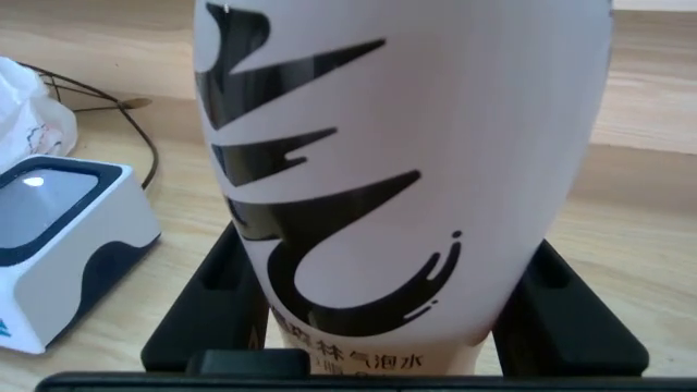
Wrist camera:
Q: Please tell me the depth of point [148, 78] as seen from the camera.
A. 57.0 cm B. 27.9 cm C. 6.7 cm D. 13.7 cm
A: A
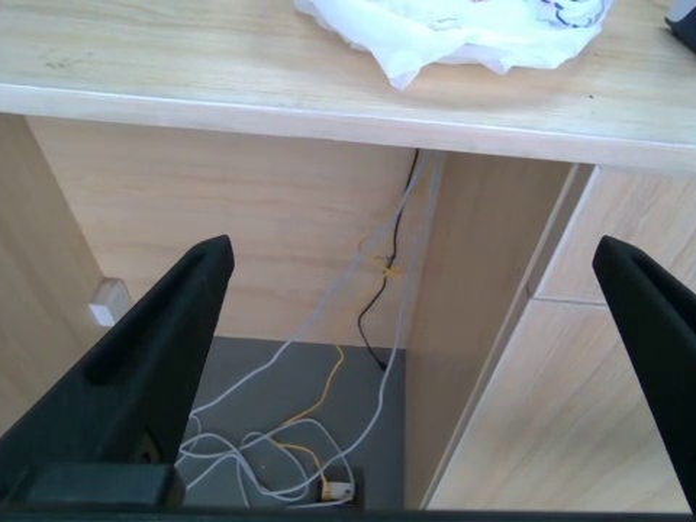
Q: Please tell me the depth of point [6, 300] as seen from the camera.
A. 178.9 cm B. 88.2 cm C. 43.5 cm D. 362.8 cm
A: B
